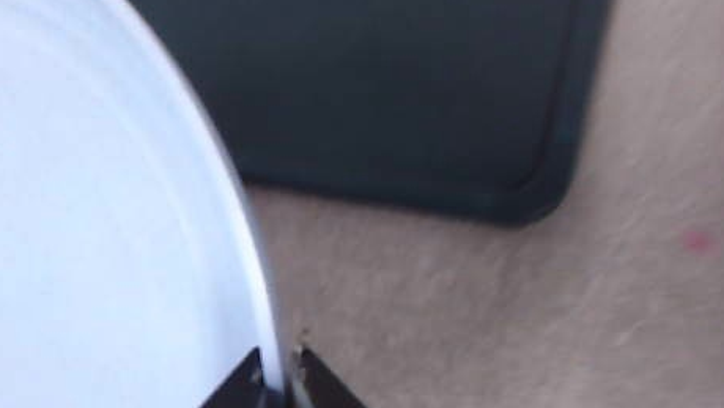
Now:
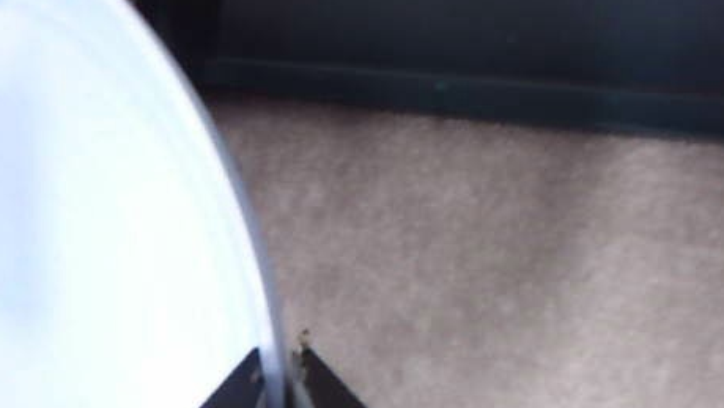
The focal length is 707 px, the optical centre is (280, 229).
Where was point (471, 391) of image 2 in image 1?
hidden
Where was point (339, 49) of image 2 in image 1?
hidden
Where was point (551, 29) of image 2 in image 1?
[314, 136]
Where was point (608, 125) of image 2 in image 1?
[341, 196]
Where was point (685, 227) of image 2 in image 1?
[381, 261]
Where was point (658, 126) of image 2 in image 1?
[369, 199]
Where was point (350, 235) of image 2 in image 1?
hidden
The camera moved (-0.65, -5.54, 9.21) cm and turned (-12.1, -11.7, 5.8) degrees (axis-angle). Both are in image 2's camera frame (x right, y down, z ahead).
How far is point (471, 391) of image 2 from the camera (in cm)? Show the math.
Same point in image 1: hidden, so can't triangulate
Depth by eye: about 21.5 cm
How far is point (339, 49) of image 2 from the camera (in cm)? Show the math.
Same point in image 1: hidden, so can't triangulate
Depth by eye: about 23.9 cm
